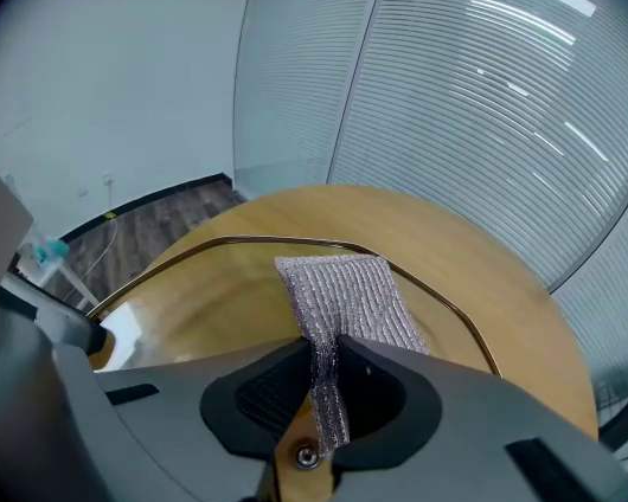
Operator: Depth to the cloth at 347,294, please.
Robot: It's roughly 11.5 cm from the lens.
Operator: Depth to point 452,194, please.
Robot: It's roughly 49.9 cm from the lens.
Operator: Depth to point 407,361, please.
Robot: It's roughly 6.6 cm from the lens.
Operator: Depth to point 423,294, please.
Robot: It's roughly 21.7 cm from the lens.
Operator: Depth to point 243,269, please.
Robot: It's roughly 20.0 cm from the lens.
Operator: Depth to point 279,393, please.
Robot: It's roughly 7.0 cm from the lens.
